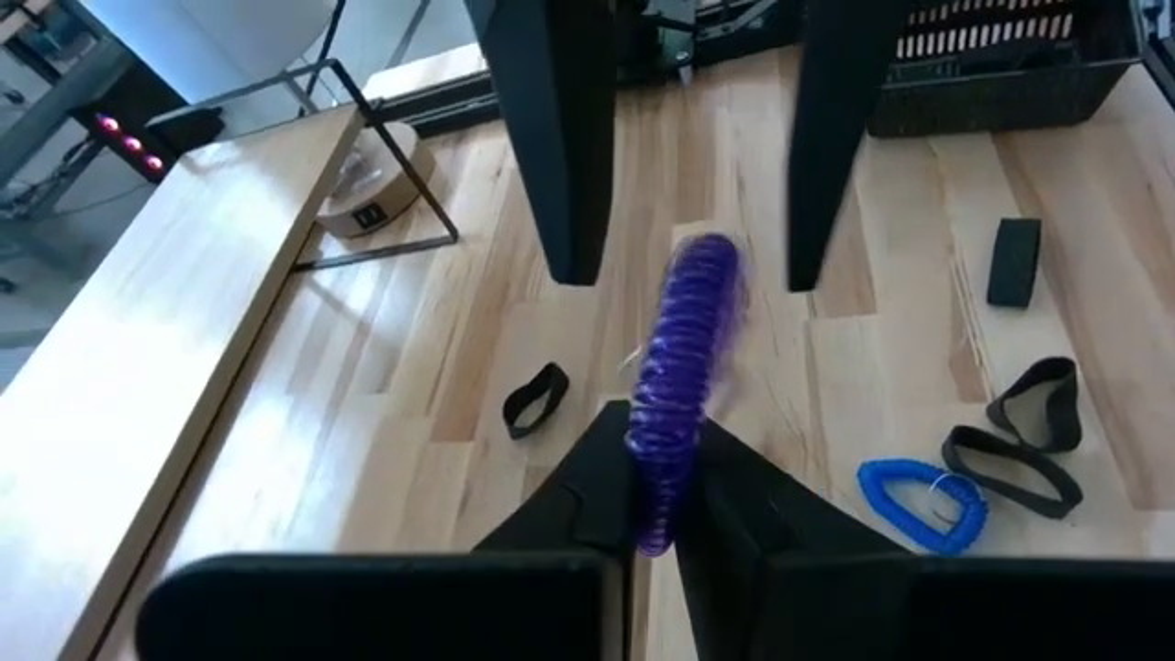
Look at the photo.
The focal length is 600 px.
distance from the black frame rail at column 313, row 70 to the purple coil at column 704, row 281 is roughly 475mm
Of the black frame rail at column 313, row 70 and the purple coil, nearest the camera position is the purple coil.
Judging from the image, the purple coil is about 42mm long.
